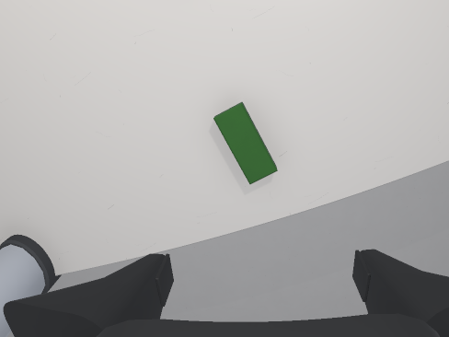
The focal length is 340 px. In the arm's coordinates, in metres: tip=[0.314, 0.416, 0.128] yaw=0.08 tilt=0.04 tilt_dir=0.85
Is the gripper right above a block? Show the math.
Block: at (246, 143)
Going straight down, the gripper lands at: (254, 143)
Error right in the image ~ -0.008 m
Error up in the image ~ 0.001 m
Image right, in the arm's axes = (cos(yaw), sin(yaw)) = (cos(0.08), sin(0.08)) = (0.997, 0.080)
Image up, in the arm's axes = (-sin(yaw), cos(yaw)) = (-0.080, 0.997)
Move = error right * image right + error up * image up = -0.008 * (0.997, 0.080) + 0.001 * (-0.080, 0.997) = (-0.008, 0.000) m
Goal = tip + move = (0.314, 0.416) + (-0.008, 0.000) = (0.306, 0.416) m
Distance to move = sqrt((-0.008)**2 + 0.000**2) = 0.008 m
Lined up (within 0.02 m)? 0.008 < 0.02, so yes
